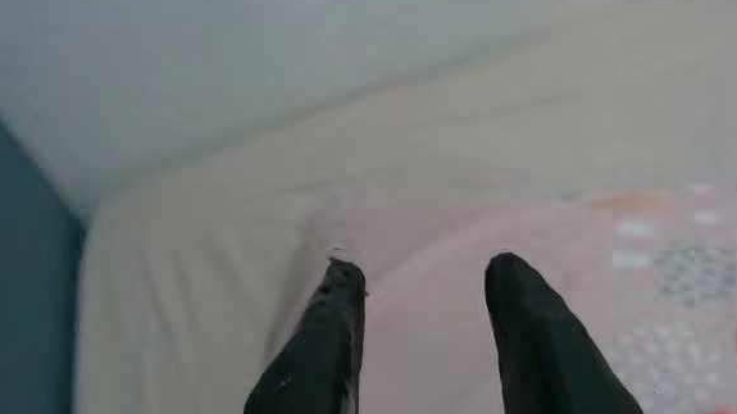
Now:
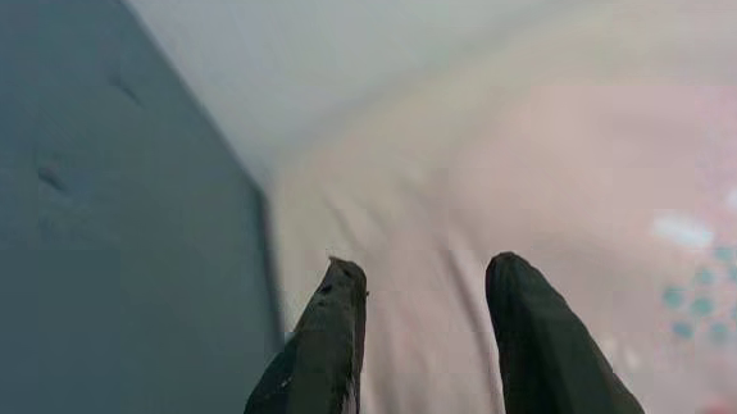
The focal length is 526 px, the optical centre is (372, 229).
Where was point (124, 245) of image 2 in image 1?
out of view
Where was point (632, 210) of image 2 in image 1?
hidden
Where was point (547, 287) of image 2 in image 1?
on the gripper
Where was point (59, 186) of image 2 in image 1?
out of view
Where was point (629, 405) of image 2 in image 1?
on the gripper
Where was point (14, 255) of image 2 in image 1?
out of view
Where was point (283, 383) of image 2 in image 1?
on the gripper
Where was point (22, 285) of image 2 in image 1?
out of view
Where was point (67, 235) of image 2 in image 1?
out of view
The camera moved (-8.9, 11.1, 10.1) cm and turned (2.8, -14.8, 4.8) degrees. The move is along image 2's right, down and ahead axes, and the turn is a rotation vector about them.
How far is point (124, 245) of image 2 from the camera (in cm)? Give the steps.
Match in image 1: out of view, so can't triangulate
Depth by eye ≈ 34.4 cm
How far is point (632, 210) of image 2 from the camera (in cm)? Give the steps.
Match in image 1: hidden, so can't triangulate
Depth by eye ≈ 30.9 cm
